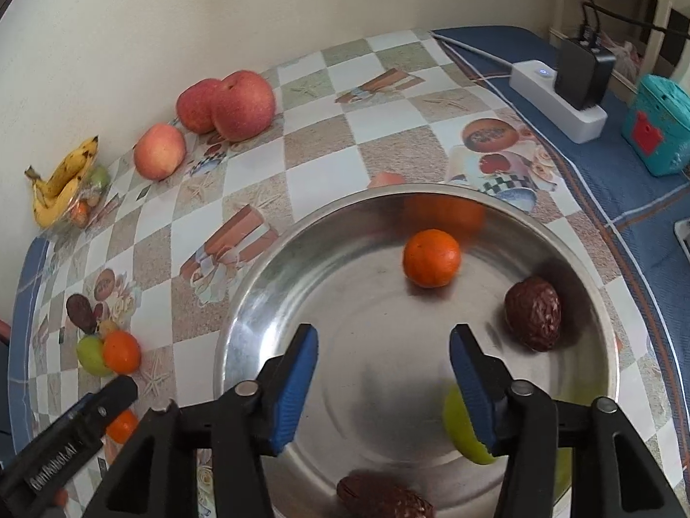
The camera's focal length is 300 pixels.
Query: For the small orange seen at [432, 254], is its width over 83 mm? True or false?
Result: False.
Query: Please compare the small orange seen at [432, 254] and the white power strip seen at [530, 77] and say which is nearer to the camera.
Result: The small orange.
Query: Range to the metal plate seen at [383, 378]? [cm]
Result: 17.1 cm.
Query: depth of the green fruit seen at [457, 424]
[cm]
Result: 13.0 cm.
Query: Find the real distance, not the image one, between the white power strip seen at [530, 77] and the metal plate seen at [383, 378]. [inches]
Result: 12.4 in.
